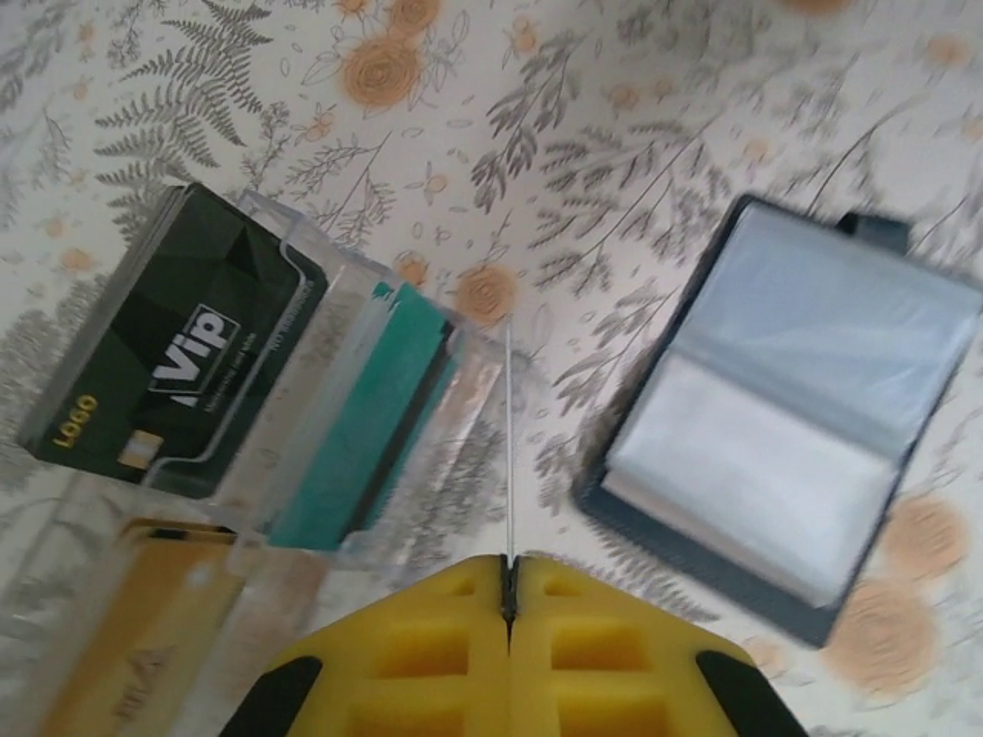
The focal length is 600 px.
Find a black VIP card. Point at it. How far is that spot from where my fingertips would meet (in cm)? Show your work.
Where the fingertips would meet: at (508, 588), depth ≈ 9.4 cm
Black VIP card: at (165, 376), depth ≈ 17.6 cm
Forward = object depth − fingertip depth = 17.6 − 9.4 = 8.2 cm
Right of the fingertips ≈ -10.0 cm
Down from the fingertips ≈ -3.2 cm
Total distance = √(forward² + right² + down²) = √(8.2² + (-10.0)² + (-3.2)²) = 13.3 cm
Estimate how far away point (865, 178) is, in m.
0.258
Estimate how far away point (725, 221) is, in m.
0.264
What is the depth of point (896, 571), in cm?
22.1
